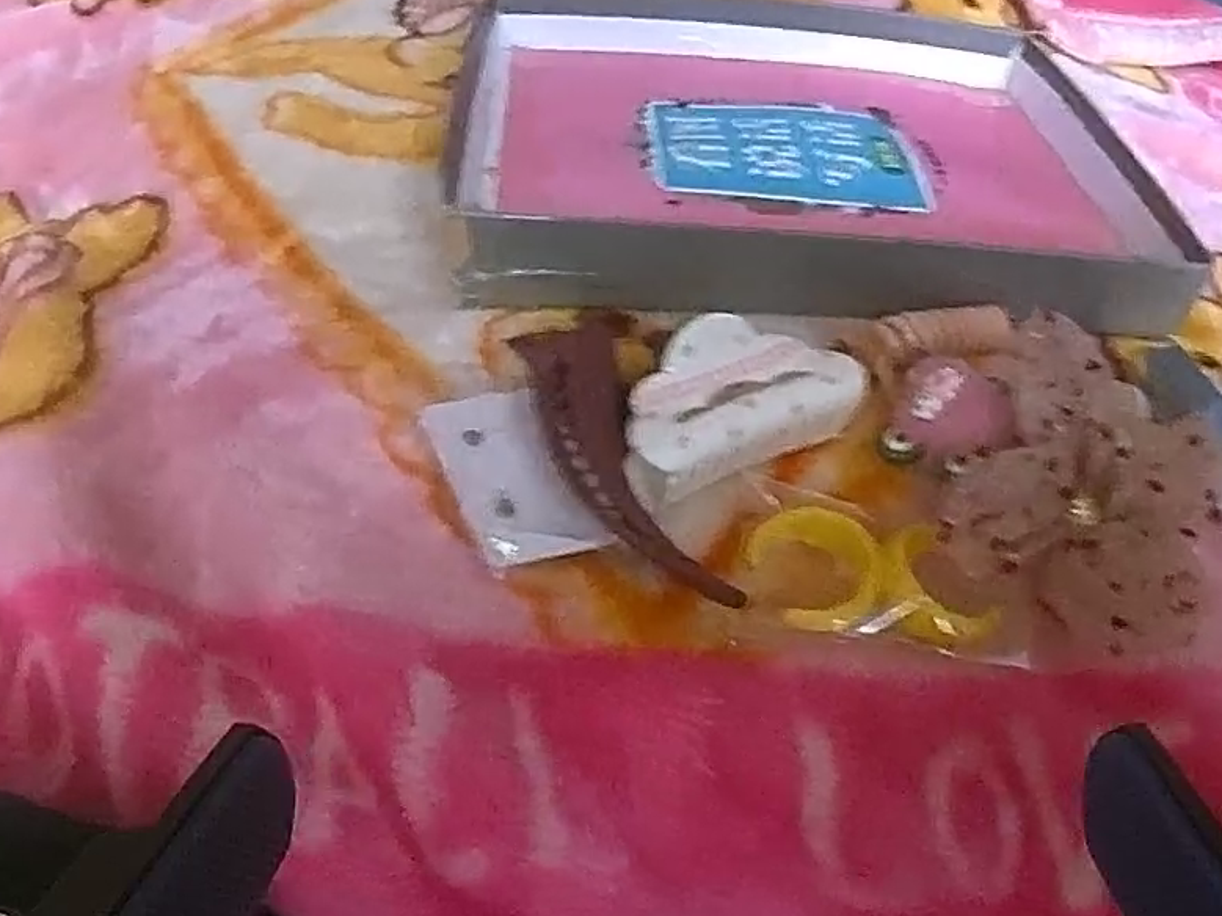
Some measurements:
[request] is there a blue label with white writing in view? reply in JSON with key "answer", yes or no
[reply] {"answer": "yes"}
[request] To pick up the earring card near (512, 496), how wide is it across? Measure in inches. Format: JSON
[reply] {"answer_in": 1.2}
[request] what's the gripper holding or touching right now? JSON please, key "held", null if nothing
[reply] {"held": null}
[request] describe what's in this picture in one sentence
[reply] An open grey box with a pink inside sits on a pink patterned blanket, with small accessories in front of it including a brown curved clip, a white cloud-shaped item, yellow rings and a frilly brown spotted piece, and two dark gripper jaws at the bottom edge.
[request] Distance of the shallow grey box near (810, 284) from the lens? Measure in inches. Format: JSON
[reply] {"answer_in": 13.3}
